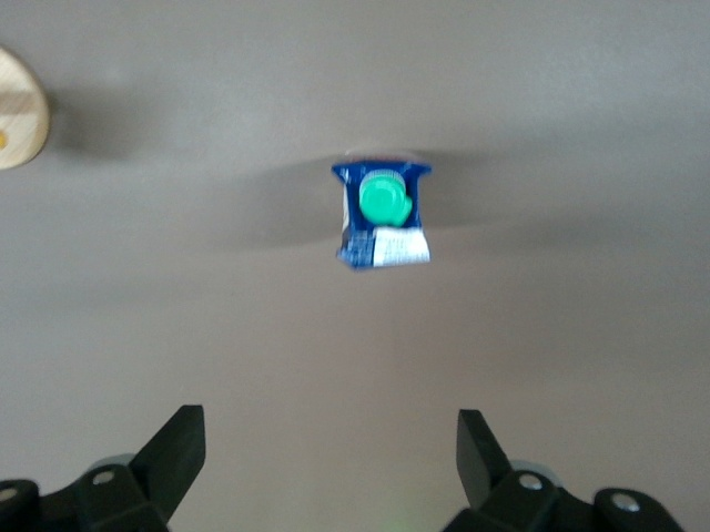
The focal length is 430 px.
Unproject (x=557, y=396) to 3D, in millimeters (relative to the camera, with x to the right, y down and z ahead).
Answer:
(260, 164, 559)

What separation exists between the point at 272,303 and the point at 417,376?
207 millimetres

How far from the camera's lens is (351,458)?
0.594 metres

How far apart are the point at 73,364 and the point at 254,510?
12.76 inches

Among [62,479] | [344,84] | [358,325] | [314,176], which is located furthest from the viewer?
[62,479]

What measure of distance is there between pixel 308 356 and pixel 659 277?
0.436 metres

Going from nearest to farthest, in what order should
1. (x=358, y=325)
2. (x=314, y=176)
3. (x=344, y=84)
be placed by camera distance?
(x=344, y=84) < (x=314, y=176) < (x=358, y=325)

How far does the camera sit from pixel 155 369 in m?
0.555

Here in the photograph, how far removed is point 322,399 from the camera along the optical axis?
0.565 m

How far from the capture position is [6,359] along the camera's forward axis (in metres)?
0.551

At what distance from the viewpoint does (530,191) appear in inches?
18.87

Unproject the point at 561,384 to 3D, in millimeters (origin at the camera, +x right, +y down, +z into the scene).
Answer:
(264, 147, 554)

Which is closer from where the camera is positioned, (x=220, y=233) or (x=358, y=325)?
(x=220, y=233)

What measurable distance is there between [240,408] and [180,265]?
0.678 feet

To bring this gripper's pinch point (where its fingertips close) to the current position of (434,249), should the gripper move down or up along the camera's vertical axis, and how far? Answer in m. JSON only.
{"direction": "up", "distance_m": 0.087}

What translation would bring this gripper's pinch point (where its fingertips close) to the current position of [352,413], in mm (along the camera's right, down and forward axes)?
(2, 128, 407)

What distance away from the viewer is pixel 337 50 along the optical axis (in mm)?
438

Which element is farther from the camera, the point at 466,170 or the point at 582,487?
the point at 582,487

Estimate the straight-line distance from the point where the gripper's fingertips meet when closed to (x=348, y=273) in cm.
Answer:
35.2

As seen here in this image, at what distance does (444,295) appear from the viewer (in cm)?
51.9

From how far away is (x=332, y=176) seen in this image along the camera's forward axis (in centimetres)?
47.8

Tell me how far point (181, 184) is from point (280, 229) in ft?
0.396

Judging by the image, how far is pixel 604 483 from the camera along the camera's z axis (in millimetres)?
601

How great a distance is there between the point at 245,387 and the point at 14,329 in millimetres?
298

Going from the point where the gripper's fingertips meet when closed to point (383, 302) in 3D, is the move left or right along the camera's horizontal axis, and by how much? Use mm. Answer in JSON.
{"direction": "right", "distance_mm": 40}

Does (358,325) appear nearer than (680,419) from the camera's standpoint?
Yes

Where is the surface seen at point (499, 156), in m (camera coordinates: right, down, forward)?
(0.154, -0.125, 0.469)
